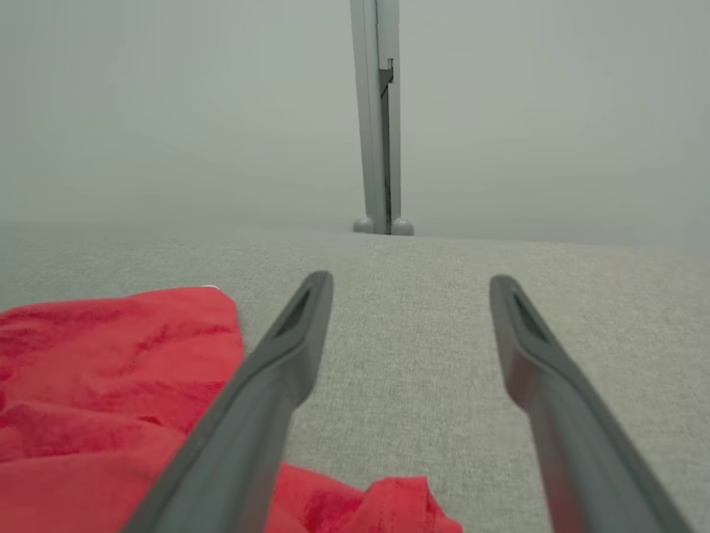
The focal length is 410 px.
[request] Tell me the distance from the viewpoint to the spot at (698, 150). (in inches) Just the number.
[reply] 20.0
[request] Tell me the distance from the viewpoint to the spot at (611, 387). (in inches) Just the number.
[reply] 8.6
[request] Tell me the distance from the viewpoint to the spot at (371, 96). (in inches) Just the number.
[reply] 23.9
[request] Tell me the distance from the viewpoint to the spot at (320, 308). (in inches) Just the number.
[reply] 3.8
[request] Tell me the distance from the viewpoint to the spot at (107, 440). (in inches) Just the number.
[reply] 7.3
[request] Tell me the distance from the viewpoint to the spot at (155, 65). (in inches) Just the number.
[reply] 26.0
